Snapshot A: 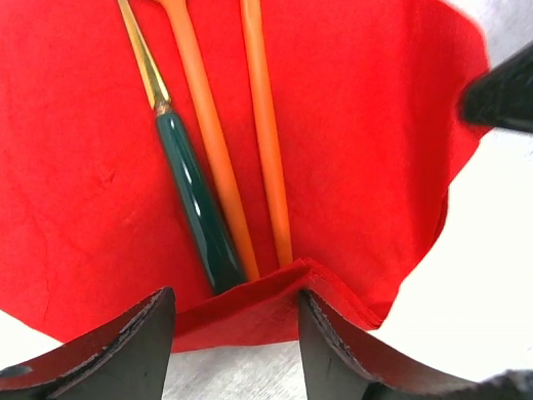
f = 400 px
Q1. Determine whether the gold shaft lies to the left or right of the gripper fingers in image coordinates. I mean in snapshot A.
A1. Left

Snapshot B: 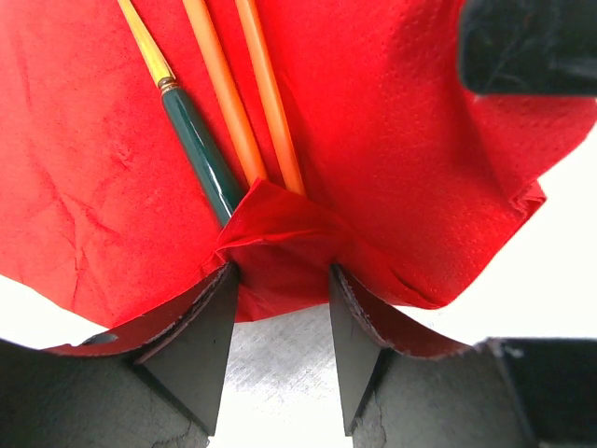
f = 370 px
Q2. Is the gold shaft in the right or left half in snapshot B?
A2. Left

